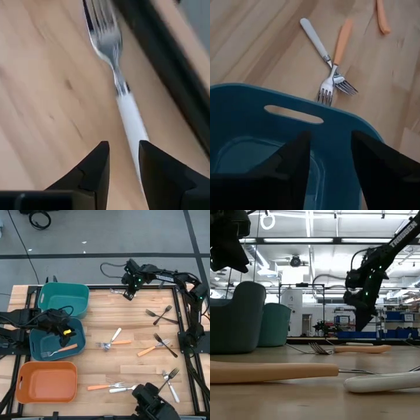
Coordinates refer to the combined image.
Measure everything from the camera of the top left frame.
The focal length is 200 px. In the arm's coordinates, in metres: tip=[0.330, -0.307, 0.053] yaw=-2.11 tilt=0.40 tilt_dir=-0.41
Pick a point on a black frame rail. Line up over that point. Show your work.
Black frame rail: at (183, 93)
Where the gripper would land: (123, 139)
Gap right in the picture: about 0.044 m
Gap up in the picture: about 0.035 m
Picture right, in the arm's axes = (cos(yaw), sin(yaw)) = (cos(-2.11), sin(-2.11)) = (-0.513, -0.858)
Picture up, in the arm's axes = (-sin(yaw), cos(yaw)) = (0.858, -0.513)
Move = gap right * picture right + gap up * picture up = 0.044 * (-0.513, -0.858) + 0.035 * (0.858, -0.513) = (0.007, -0.056) m
New position = tip + move = (0.330, -0.307) + (0.007, -0.056) = (0.337, -0.363) m
Distance to move = sqrt(0.007^2 + (-0.056)^2) = 0.056 m
Lined up to begin with (within 0.02 m)? 0.056 >= 0.02, so no
